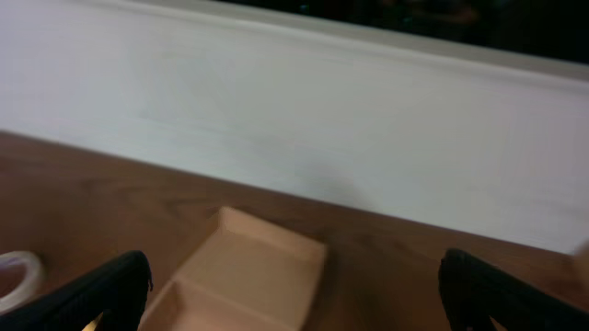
Q1. in gripper-cam coordinates, is the box @ x=242, y=285 an up move or a down move?
A1. down

Q2. how far sideways is the box @ x=242, y=285 from the tool tip
Give it in millimeters.
A2. 75 left

Q3. Is the box @ x=242, y=285 still farther away than 100 millimeters along the line the tool tip is pointing?
A3. Yes

